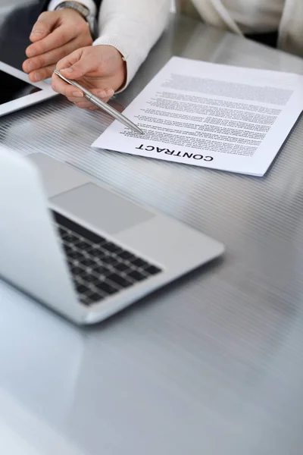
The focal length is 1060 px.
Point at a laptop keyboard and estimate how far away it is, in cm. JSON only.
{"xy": [99, 262], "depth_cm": 105.4}
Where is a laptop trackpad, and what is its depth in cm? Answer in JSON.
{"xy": [101, 208], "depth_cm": 113.9}
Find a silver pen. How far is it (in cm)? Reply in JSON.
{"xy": [101, 105], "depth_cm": 133.7}
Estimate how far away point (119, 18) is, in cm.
149.3
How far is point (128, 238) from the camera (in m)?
1.093
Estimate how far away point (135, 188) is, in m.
1.220
